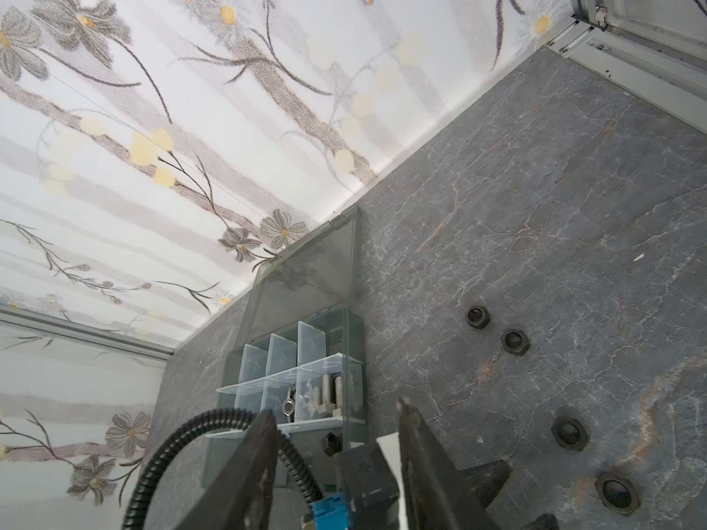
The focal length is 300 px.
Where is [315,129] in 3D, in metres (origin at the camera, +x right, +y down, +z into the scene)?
(-0.066, -0.221, 0.510)

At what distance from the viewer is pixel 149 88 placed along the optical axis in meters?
0.427

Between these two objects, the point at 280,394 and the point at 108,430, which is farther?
the point at 108,430

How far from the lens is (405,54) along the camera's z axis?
0.451 metres

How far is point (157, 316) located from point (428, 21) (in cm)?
87.9

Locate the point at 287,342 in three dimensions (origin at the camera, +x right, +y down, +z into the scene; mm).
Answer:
(-109, 118, 493)

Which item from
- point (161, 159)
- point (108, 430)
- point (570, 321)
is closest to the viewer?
point (570, 321)

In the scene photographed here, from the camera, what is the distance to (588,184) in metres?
0.315

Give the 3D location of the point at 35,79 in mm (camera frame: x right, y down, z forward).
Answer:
(-454, -247, 392)

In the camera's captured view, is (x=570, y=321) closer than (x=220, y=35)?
Yes

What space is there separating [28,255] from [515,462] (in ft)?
2.961

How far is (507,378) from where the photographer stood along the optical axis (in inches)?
11.61

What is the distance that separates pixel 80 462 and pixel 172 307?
0.370 metres

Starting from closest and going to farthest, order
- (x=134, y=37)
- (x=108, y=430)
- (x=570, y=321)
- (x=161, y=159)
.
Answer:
1. (x=570, y=321)
2. (x=134, y=37)
3. (x=161, y=159)
4. (x=108, y=430)

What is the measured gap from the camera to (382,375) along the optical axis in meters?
0.382

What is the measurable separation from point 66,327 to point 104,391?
7.31 inches

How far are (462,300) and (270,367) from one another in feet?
0.940

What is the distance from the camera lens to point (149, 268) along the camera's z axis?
677 millimetres

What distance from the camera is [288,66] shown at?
17.26 inches

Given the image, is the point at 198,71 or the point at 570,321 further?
the point at 198,71

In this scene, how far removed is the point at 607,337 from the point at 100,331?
1.060 metres

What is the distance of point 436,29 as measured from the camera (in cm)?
43.3

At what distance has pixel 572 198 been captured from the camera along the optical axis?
320 mm
